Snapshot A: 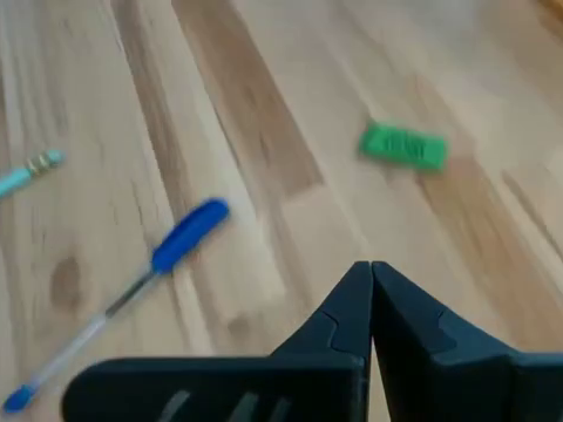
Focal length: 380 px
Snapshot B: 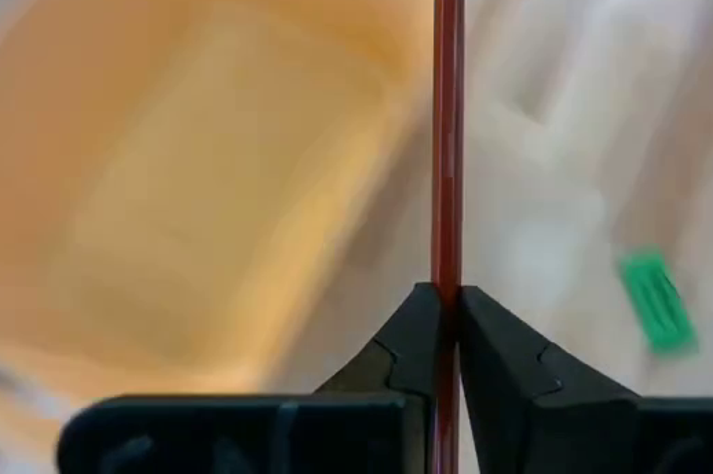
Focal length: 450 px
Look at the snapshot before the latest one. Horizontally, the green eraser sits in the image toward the right.
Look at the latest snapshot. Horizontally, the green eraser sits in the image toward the right.
